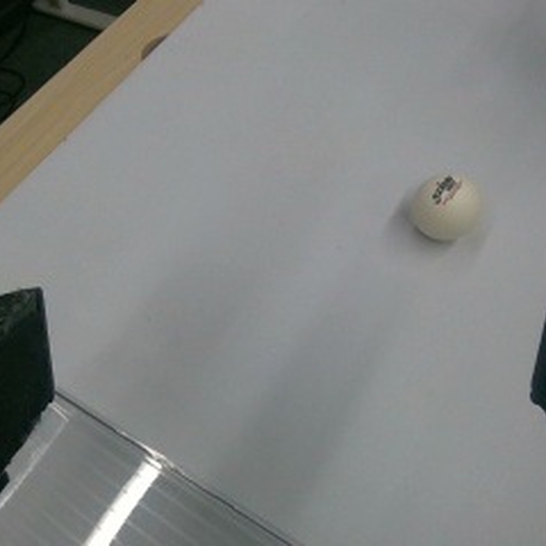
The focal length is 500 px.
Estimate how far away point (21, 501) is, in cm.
26.9
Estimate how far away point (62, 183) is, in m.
0.39
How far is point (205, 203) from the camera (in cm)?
36.2
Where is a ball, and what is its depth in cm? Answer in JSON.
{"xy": [447, 205], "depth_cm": 28.5}
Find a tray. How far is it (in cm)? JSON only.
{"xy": [110, 487], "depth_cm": 26.6}
